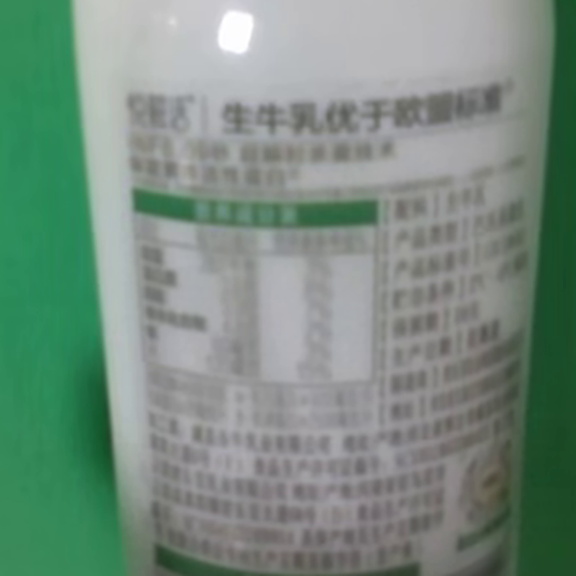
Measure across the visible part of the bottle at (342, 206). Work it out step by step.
True size: about 5.2 cm
Edges: (91, 206), (541, 206)
Apparent size = 541 - 91 = 450 px
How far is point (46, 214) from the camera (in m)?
0.163
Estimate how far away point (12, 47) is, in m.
0.156
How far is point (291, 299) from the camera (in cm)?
10.3
